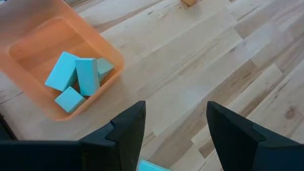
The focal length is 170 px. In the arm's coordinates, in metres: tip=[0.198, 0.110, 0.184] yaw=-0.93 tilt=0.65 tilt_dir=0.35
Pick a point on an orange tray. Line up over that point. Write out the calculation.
Orange tray: pixel (30, 33)
Where the gripper would land: (146, 120)
Gap right in the image ≈ -0.213 m
Gap up in the image ≈ 0.151 m
Image right, in the arm's axes = (cos(yaw), sin(yaw)) = (cos(-0.93), sin(-0.93)) = (0.598, -0.802)
Image up, in the arm's axes = (-sin(yaw), cos(yaw)) = (0.802, 0.598)
Move = gap right × image right + gap up × image up = -0.213 × (0.598, -0.802) + 0.151 × (0.802, 0.598) = (-0.006, 0.261) m
New position = tip + move = (0.198, 0.110) + (-0.006, 0.261) = (0.192, 0.371) m
Length of the move = √((-0.006)² + 0.261²) = 0.261 m
Lined up before moving (within 0.02 m)? 0.261 ≥ 0.02, so no
